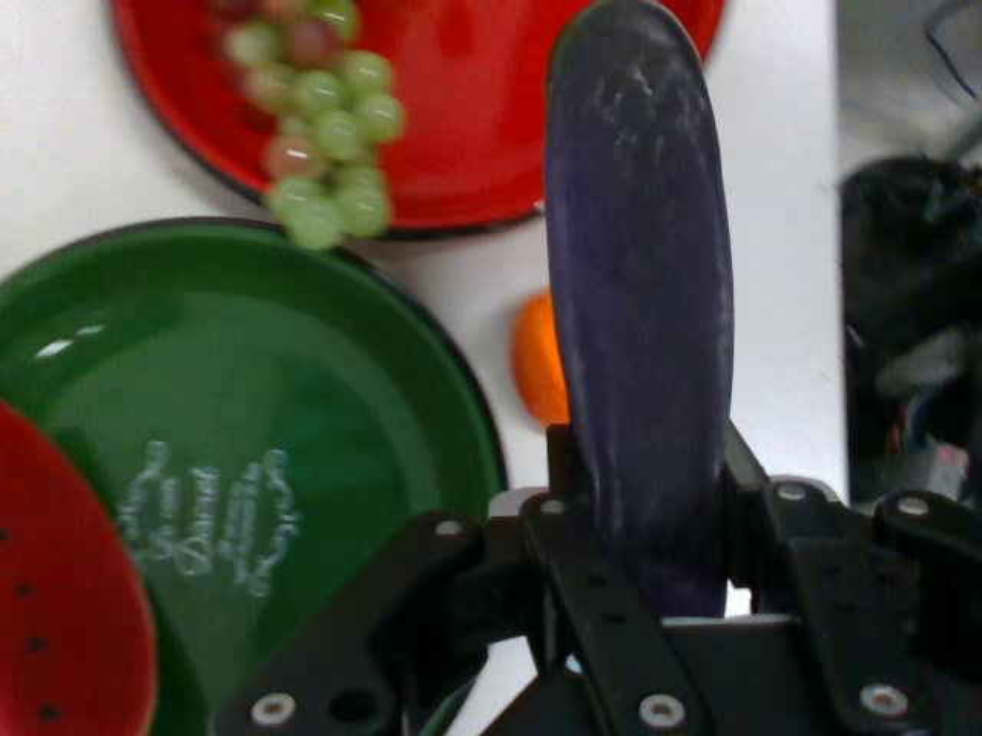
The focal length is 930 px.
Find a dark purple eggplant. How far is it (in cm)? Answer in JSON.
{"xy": [642, 292], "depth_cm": 16.5}
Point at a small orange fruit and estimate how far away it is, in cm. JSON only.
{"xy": [537, 361], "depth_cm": 32.2}
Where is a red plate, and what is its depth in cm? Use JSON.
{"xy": [461, 138], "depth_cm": 37.7}
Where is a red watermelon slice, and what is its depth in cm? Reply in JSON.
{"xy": [62, 597], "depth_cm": 29.5}
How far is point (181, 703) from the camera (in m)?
0.334
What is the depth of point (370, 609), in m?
0.124
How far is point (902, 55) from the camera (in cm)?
101.5
